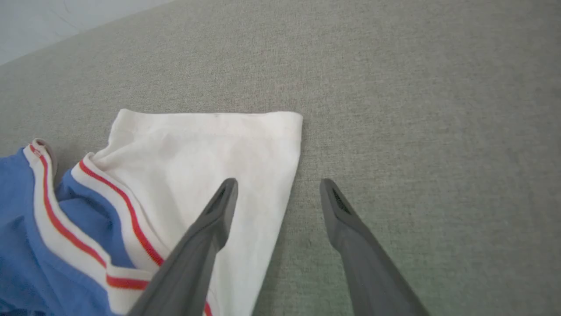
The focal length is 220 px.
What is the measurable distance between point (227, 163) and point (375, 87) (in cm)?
11.0

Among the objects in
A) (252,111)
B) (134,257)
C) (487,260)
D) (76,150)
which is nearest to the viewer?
(487,260)

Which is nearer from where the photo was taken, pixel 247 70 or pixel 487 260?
pixel 487 260

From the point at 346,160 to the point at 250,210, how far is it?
0.209ft

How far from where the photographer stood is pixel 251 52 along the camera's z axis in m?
0.18

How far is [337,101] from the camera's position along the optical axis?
0.14 m

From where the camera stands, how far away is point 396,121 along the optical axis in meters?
0.13

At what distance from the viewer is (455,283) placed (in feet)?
0.31

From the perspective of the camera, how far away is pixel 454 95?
0.13 meters

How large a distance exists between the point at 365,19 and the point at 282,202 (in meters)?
0.16

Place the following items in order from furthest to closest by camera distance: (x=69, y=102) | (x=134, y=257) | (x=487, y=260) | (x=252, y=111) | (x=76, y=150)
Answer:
(x=69, y=102), (x=76, y=150), (x=252, y=111), (x=134, y=257), (x=487, y=260)

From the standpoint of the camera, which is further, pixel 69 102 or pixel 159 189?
pixel 69 102

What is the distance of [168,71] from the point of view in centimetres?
19.7

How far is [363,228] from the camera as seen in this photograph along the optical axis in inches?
2.98

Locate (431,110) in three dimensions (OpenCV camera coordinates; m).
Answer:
(0.092, -0.029, 0.127)

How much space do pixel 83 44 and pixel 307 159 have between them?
1.164ft

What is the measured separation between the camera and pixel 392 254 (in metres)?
0.10

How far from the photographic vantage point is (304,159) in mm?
132

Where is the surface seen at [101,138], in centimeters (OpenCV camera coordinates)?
(-15.0, -1.7, 17.8)

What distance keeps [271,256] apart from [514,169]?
134 mm

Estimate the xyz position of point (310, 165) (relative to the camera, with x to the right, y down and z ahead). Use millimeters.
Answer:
(19, 4, 130)

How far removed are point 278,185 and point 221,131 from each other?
0.06 metres
